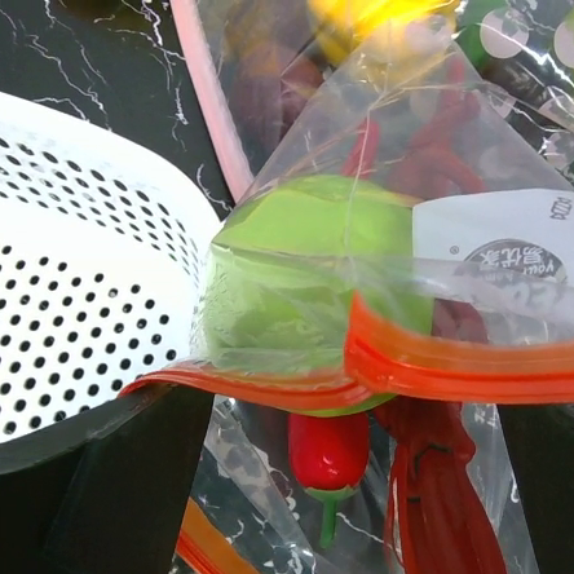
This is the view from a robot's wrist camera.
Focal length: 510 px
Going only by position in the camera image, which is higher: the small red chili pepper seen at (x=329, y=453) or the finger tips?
The finger tips.
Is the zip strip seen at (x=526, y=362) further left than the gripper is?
No.
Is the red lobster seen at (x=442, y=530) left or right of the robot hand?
Right.
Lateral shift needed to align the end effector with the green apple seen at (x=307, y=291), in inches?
Left: 0.4in.
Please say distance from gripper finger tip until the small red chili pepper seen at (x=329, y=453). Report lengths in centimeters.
3.7cm.
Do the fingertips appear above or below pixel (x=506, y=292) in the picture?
Below.
